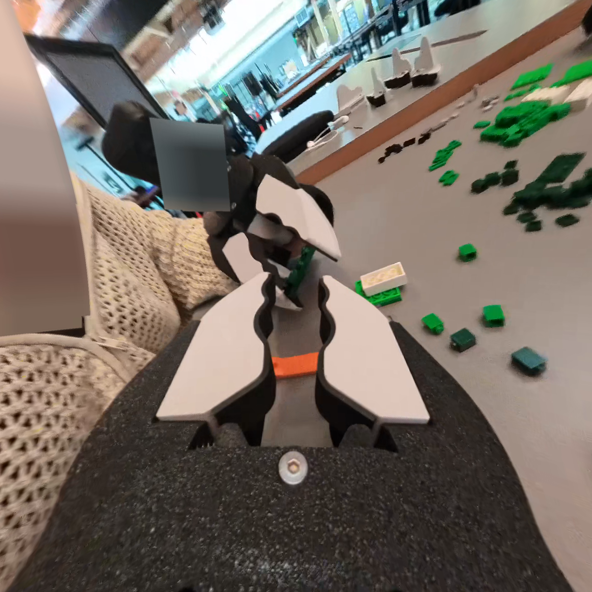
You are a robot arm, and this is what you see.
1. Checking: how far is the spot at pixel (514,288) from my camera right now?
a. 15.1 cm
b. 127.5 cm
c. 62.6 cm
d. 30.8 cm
a. 15.1 cm
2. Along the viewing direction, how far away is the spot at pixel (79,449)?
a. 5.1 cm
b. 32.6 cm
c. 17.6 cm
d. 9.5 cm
c. 17.6 cm
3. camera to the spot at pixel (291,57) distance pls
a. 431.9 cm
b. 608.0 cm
a. 431.9 cm
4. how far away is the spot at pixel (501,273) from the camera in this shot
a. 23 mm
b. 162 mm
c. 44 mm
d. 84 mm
b. 162 mm
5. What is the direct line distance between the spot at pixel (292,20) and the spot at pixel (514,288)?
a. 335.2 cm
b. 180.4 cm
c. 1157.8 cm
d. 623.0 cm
d. 623.0 cm
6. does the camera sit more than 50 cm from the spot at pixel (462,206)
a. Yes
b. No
b. No
